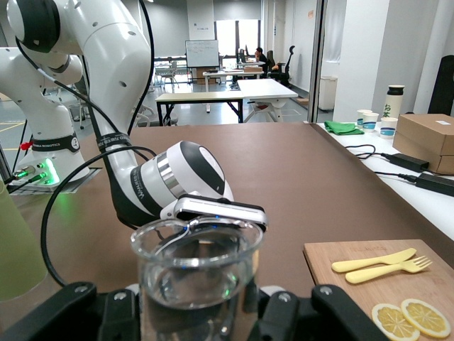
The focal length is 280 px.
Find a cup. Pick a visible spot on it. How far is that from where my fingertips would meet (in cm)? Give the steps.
Where the fingertips would meet: at (211, 271), depth ≈ 16.4 cm
Cup: at (199, 263), depth ≈ 10.0 cm
Ahead = object depth - fingertip depth = 10.0 - 16.4 = -6.4 cm
Right of the fingertips ≈ 0.0 cm
Down from the fingertips ≈ -2.6 cm
Straight-line distance = sqrt(ahead^2 + right^2 + down^2) = sqrt((-6.4)^2 + 0.0^2 + (-2.6)^2) = 6.9 cm
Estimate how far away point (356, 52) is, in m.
2.83
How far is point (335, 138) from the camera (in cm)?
122.9
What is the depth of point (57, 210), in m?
0.72
